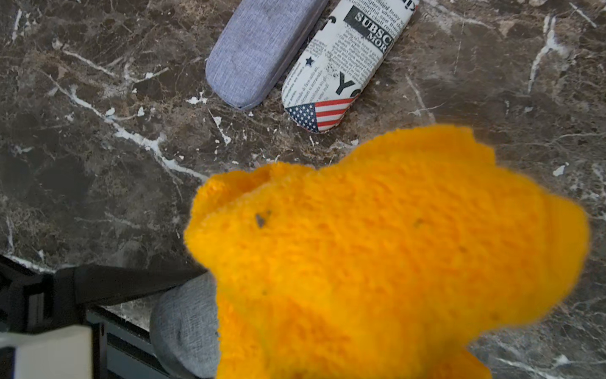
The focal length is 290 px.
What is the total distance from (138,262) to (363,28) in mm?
307

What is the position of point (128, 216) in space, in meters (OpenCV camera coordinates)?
(-0.181, 0.025, 0.322)

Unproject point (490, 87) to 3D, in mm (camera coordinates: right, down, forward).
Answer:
(170, -86, 237)

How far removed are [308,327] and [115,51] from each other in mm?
395

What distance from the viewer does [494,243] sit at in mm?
60

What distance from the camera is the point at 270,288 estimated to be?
66 millimetres

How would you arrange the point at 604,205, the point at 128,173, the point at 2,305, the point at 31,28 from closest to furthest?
the point at 604,205, the point at 128,173, the point at 2,305, the point at 31,28

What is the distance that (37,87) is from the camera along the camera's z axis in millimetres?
367

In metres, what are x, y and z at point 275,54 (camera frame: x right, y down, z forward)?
(-0.025, -0.116, 0.260)

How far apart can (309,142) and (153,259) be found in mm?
195

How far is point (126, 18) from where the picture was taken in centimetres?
34.3

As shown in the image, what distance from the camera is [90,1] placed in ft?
1.174

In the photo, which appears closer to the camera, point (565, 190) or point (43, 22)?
point (565, 190)

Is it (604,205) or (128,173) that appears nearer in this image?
(604,205)

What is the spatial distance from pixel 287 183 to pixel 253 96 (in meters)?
0.220

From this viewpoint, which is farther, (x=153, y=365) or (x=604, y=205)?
(x=153, y=365)

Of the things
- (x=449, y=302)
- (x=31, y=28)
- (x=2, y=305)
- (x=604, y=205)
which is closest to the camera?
(x=449, y=302)

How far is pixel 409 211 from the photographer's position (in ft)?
0.204

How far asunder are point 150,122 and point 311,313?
323mm

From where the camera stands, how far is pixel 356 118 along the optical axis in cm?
26.6

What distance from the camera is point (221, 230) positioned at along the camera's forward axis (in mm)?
74

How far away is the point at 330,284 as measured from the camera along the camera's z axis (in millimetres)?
61

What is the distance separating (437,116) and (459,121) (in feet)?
0.063
